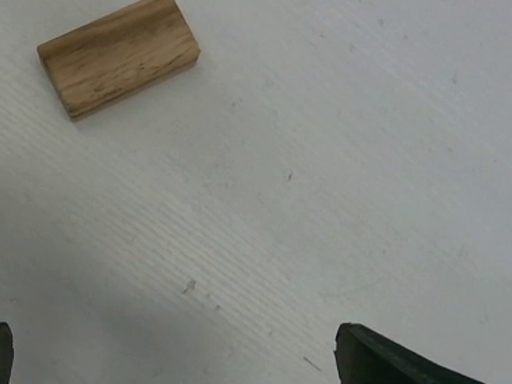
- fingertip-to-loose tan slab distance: 12.3cm
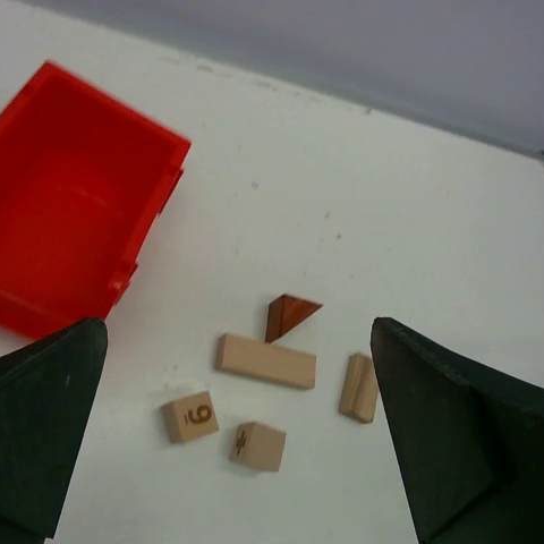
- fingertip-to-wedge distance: 24.3cm
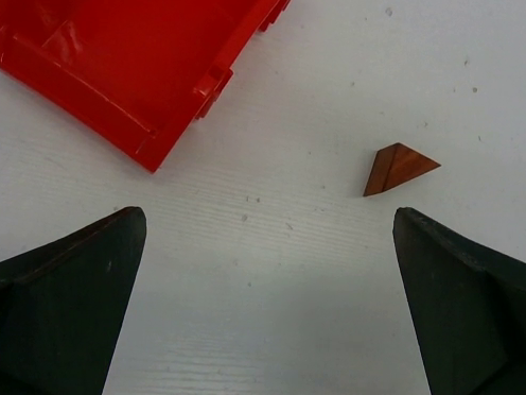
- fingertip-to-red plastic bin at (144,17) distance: 21.4cm
